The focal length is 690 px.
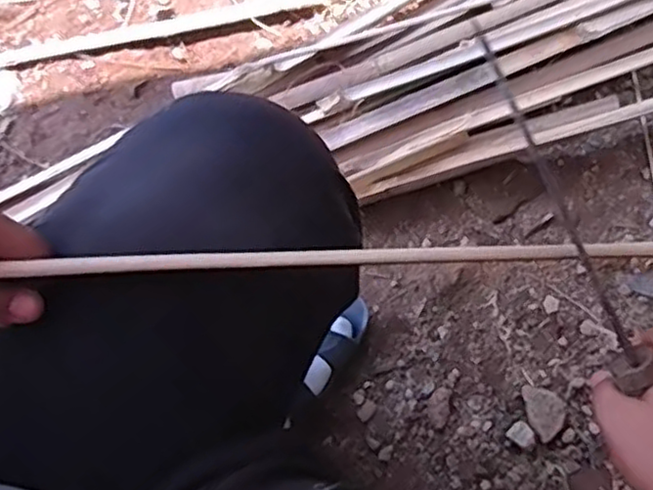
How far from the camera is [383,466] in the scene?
2.508 ft

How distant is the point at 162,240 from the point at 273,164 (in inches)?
3.21

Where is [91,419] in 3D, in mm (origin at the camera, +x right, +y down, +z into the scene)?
(-130, 100, 421)

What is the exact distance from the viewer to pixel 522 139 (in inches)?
32.62

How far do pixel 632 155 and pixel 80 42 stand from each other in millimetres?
735

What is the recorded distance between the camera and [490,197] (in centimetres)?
83.4

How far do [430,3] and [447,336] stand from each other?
44.1cm

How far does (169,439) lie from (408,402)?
41.9 centimetres

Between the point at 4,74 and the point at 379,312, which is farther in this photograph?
the point at 4,74

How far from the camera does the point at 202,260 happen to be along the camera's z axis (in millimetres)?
403

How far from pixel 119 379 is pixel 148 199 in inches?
4.15

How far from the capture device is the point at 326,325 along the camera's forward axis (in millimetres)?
471

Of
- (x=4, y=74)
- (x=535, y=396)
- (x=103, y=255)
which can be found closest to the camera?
(x=103, y=255)

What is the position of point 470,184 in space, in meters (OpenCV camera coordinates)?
(0.181, -0.075, 0.834)

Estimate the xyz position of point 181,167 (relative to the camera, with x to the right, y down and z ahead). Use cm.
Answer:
(-8.2, -4.5, 42.9)

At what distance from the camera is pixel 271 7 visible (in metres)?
0.96

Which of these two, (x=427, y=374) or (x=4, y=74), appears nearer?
(x=427, y=374)

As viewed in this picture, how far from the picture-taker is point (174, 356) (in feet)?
1.37

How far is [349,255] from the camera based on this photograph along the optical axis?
39.9cm

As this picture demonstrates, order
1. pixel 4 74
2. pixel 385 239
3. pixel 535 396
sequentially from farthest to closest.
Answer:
pixel 4 74
pixel 385 239
pixel 535 396

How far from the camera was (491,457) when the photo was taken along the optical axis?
0.75m

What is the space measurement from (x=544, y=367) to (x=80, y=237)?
0.55 metres
